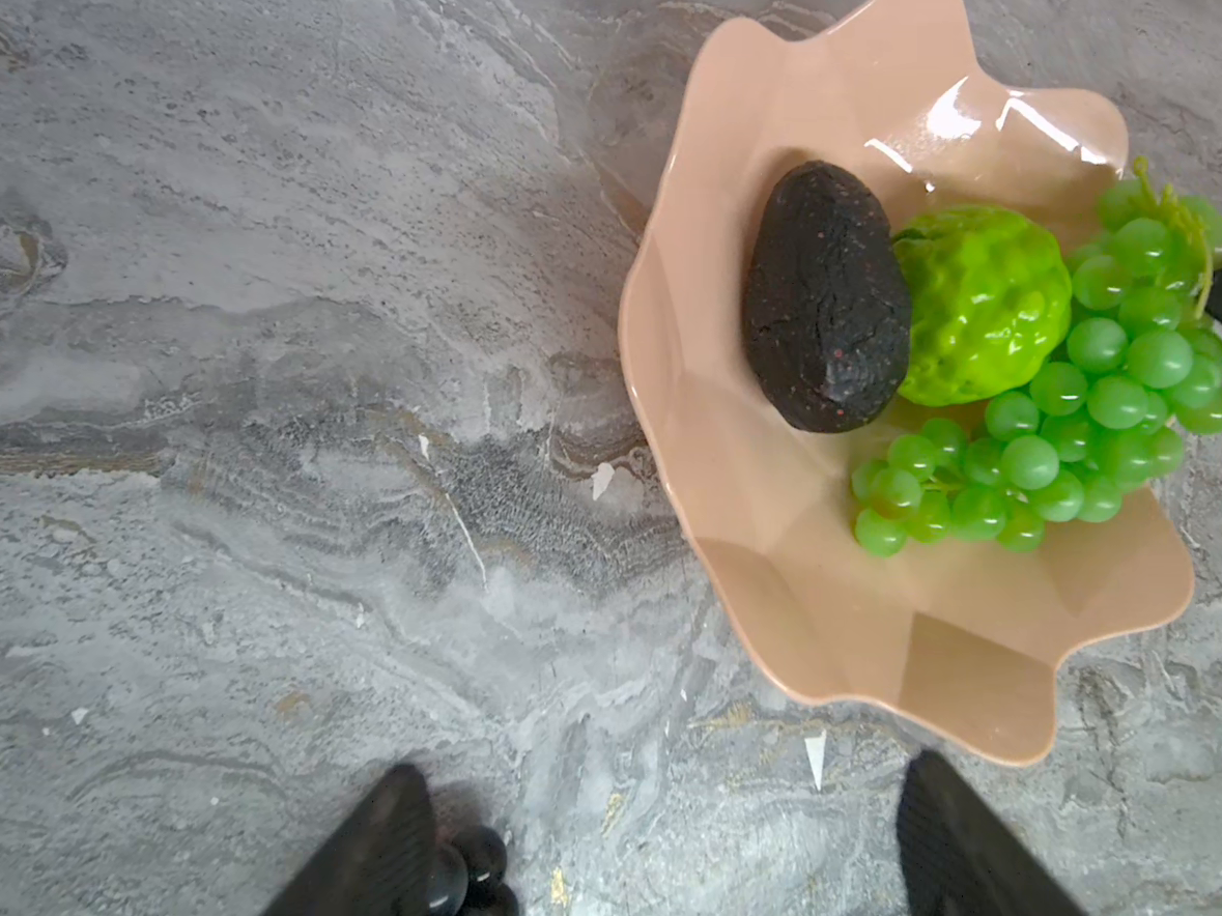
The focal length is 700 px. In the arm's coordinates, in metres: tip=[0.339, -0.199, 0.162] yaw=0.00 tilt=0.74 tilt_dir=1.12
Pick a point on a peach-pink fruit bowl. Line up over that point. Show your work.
Peach-pink fruit bowl: at (874, 639)
Where the gripper would land: (488, 650)
Offset right in the image: about 0.123 m
Offset up in the image: about 0.001 m
Image right, in the arm's axes = (cos(yaw), sin(yaw)) = (cos(0.00), sin(0.00)) = (1.000, 0.000)
Image up, in the arm's axes = (-sin(yaw), cos(yaw)) = (0.000, 1.000)
Move = offset right * image right + offset up * image up = 0.123 * (1.000, 0.000) + 0.001 * (0.000, 1.000) = (0.123, 0.001) m
Goal = tip + move = (0.339, -0.199) + (0.123, 0.001) = (0.462, -0.198) m
Length of the move = sqrt(0.123^2 + 0.001^2) = 0.123 m
Lined up before moving (within 0.02 m)? 0.123 >= 0.02, so no
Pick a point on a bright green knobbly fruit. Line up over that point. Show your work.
Bright green knobbly fruit: at (981, 318)
Where the gripper would land: (488, 650)
Offset right in the image: about 0.149 m
Offset up in the image: about 0.101 m
Image right, in the arm's axes = (cos(yaw), sin(yaw)) = (cos(0.00), sin(0.00)) = (1.000, 0.000)
Image up, in the arm's axes = (-sin(yaw), cos(yaw)) = (0.000, 1.000)
Move = offset right * image right + offset up * image up = 0.149 * (1.000, 0.000) + 0.101 * (0.000, 1.000) = (0.149, 0.101) m
Goal = tip + move = (0.339, -0.199) + (0.149, 0.101) = (0.488, -0.098) m
Length of the move = sqrt(0.149^2 + 0.101^2) = 0.180 m
Lined up before moving (within 0.02 m)? 0.180 >= 0.02, so no
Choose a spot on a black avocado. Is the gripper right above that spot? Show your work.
Black avocado: at (825, 297)
Where the gripper would land: (488, 650)
Offset right in the image: about 0.096 m
Offset up in the image: about 0.106 m
Image right, in the arm's axes = (cos(yaw), sin(yaw)) = (cos(0.00), sin(0.00)) = (1.000, 0.000)
Image up, in the arm's axes = (-sin(yaw), cos(yaw)) = (0.000, 1.000)
Move = offset right * image right + offset up * image up = 0.096 * (1.000, 0.000) + 0.106 * (0.000, 1.000) = (0.096, 0.106) m
Goal = tip + move = (0.339, -0.199) + (0.096, 0.106) = (0.435, -0.093) m
Length of the move = sqrt(0.096^2 + 0.106^2) = 0.143 m
Lined up (within 0.02 m)? 0.143 >= 0.02, so no
